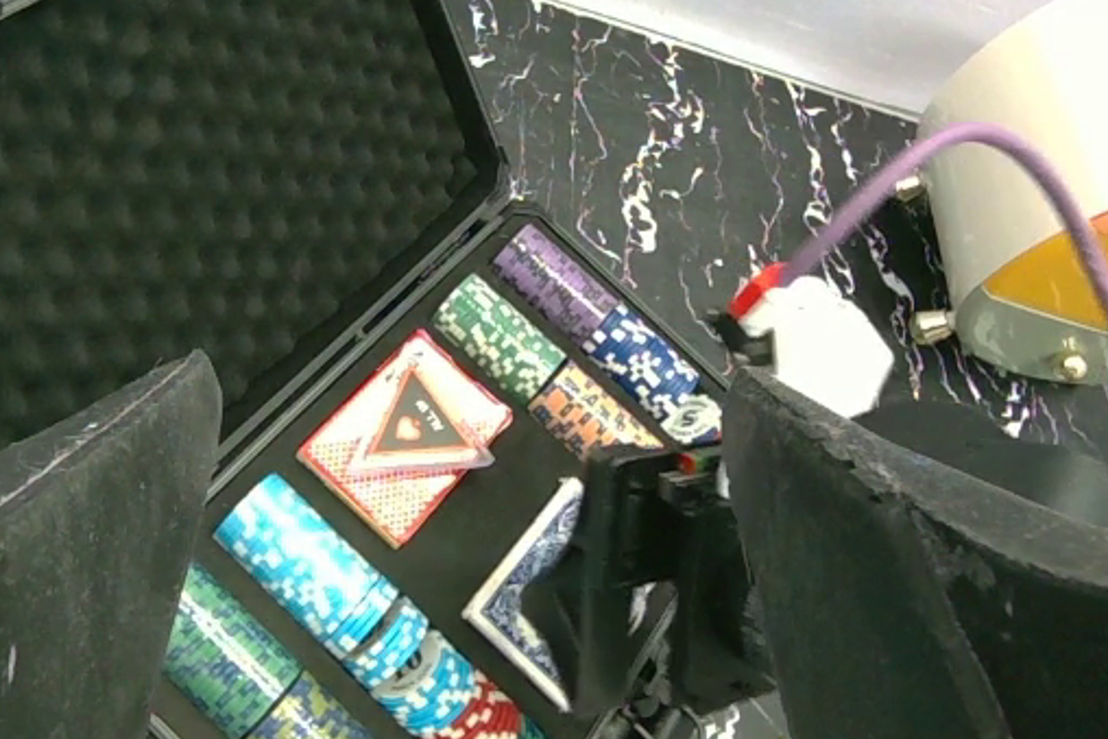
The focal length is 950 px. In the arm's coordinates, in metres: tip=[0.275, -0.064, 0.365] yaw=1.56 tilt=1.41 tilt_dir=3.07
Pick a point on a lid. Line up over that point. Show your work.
Lid: at (145, 173)
Spot straight below the gripper: (221, 643)
Error right in the picture ≈ -0.064 m
Error up in the picture ≈ 0.183 m
Picture right, in the arm's axes = (cos(yaw), sin(yaw)) = (cos(1.56), sin(1.56)) = (0.011, 1.000)
Picture up, in the arm's axes = (-sin(yaw), cos(yaw)) = (-1.000, 0.011)
Move = error right × picture right + error up × picture up = -0.064 × (0.011, 1.000) + 0.183 × (-1.000, 0.011) = (-0.184, -0.062) m
Goal = tip + move = (0.275, -0.064) + (-0.184, -0.062) = (0.091, -0.126) m
Distance to move = √((-0.184)² + (-0.062)²) = 0.194 m
Lined up to begin with (within 0.02 m)? 0.194 ≥ 0.02, so no
